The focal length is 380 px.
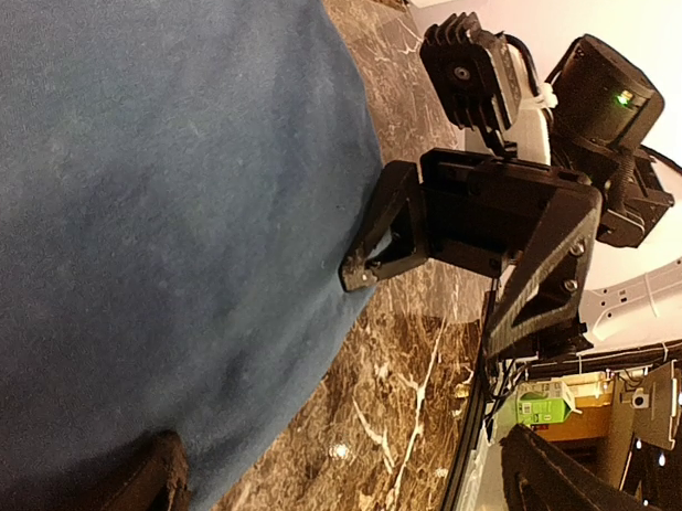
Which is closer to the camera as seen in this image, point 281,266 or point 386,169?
point 281,266

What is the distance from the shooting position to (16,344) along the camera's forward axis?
60mm

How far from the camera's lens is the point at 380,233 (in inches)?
7.65

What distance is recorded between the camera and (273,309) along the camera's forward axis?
0.134 meters

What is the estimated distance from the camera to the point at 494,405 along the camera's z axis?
18.49 inches

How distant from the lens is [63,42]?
2.65 inches

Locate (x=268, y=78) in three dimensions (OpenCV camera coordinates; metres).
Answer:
(-0.030, -0.073, 0.143)

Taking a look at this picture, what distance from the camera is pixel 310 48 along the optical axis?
16.8 centimetres

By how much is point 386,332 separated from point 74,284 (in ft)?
0.615

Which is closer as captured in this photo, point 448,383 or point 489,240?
point 489,240

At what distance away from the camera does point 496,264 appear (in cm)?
20.5

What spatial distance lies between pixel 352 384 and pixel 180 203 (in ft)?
0.425

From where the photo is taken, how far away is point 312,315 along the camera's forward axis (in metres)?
0.155

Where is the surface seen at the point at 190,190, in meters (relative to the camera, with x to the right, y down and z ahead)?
(-0.045, -0.020, 0.106)

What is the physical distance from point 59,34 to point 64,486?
4.35 inches

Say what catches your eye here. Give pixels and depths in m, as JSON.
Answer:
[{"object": "sheet", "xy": [158, 209], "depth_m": 0.097}]

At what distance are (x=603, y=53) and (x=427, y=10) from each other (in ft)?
1.579

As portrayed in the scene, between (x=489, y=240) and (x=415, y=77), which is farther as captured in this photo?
(x=415, y=77)
